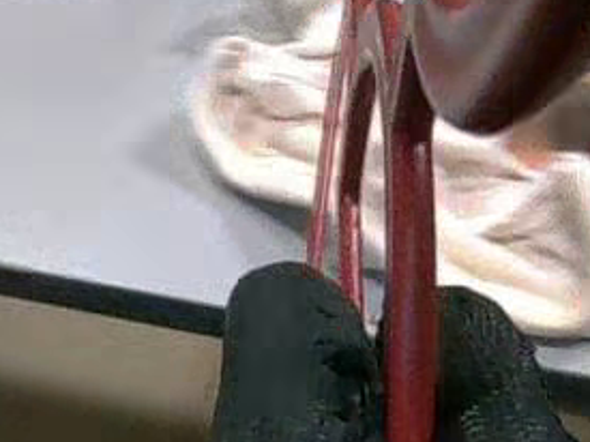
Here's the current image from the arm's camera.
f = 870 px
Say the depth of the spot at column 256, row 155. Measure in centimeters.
37.9
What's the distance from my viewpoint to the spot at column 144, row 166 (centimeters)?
40.4
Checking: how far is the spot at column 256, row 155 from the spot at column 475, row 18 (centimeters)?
32.1
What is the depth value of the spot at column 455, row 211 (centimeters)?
33.7
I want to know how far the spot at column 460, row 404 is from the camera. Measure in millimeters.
70
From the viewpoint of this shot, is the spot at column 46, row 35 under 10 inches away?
No.
